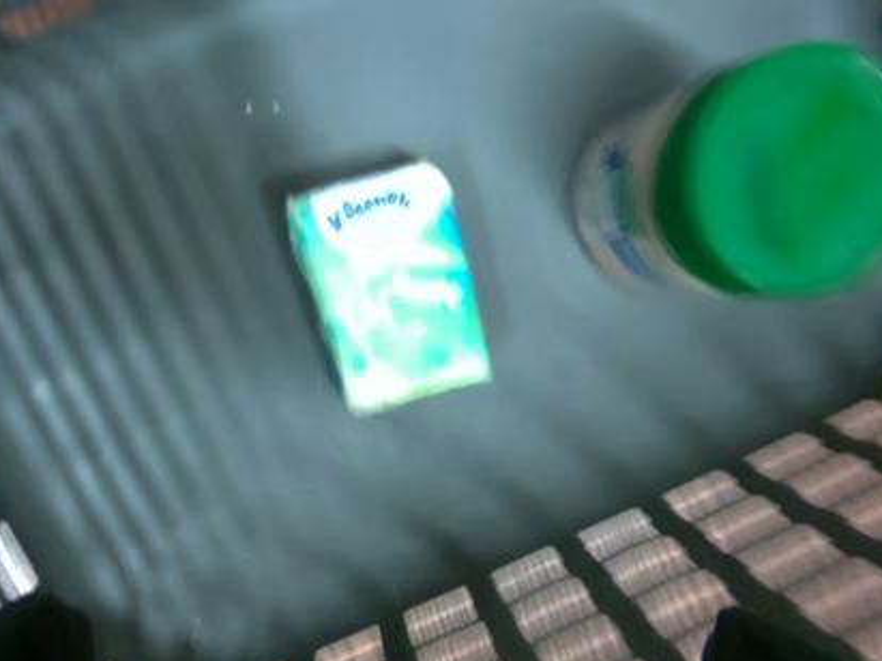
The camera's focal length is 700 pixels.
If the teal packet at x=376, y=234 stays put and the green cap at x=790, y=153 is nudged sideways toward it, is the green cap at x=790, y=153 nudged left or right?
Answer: left
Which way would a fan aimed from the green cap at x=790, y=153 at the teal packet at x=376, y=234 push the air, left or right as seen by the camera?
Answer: left
